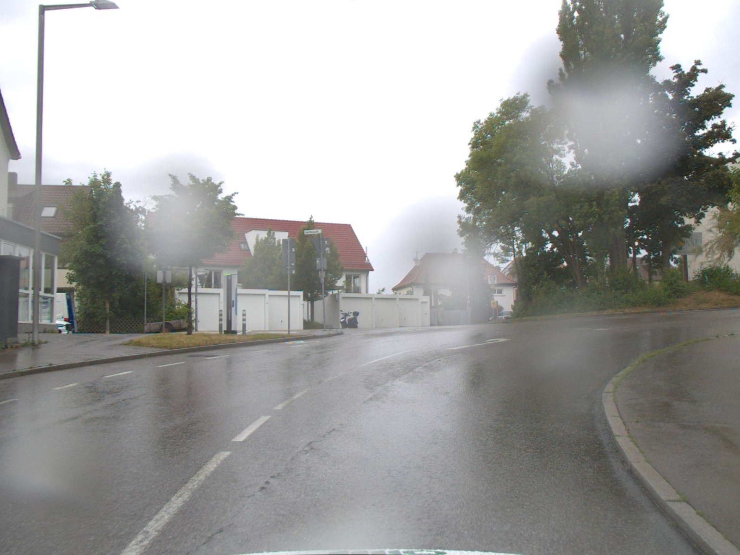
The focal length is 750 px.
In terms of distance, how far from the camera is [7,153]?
26.6 m

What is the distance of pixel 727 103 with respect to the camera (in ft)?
134

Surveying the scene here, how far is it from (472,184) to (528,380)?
36571 mm

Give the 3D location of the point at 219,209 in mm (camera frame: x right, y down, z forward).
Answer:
(-4370, -1872, 21517)

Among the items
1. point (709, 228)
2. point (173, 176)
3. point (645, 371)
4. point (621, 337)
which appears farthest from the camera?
point (173, 176)

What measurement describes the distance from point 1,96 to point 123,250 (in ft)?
43.5

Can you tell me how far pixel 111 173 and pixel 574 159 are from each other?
26589 mm

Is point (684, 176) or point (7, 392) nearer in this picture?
point (7, 392)

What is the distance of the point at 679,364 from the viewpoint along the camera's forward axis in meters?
12.8

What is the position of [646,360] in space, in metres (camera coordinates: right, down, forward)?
(5.03, 1.45, 13.74)

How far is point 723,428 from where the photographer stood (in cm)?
743

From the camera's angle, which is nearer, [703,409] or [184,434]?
[184,434]

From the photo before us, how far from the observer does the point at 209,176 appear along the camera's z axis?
2227 centimetres

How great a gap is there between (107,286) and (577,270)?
27190 millimetres

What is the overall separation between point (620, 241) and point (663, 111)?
8.07m

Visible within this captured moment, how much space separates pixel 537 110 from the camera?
148ft

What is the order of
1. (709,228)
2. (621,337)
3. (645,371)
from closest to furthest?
(645,371) → (709,228) → (621,337)

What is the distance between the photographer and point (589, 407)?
30.5ft

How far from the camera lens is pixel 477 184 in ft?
151

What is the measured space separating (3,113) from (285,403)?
21269mm

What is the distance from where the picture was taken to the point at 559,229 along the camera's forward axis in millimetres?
46365

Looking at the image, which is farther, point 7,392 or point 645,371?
point 645,371

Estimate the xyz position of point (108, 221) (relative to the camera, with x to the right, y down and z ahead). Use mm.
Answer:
(-13538, -2743, 38323)
